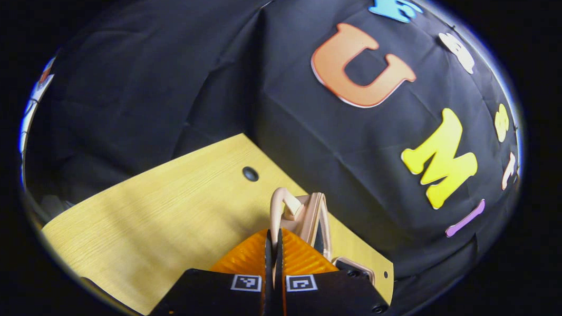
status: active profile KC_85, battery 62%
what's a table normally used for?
it's used for putting things on, like when you work or eat.
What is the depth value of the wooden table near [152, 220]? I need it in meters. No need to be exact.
0.20 m
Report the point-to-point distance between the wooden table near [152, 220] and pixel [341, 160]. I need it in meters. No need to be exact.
0.53 m
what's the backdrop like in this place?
it's dark black fabric with colorful letters on it.
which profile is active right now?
KC_85
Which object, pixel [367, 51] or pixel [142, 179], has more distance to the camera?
Pixel [367, 51]
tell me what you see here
a gripper with orange and black fingers is at a light wood table holding a pinkish-beige object, with colorful letters on black fabric behind it.
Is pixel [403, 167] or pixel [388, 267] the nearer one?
Pixel [403, 167]
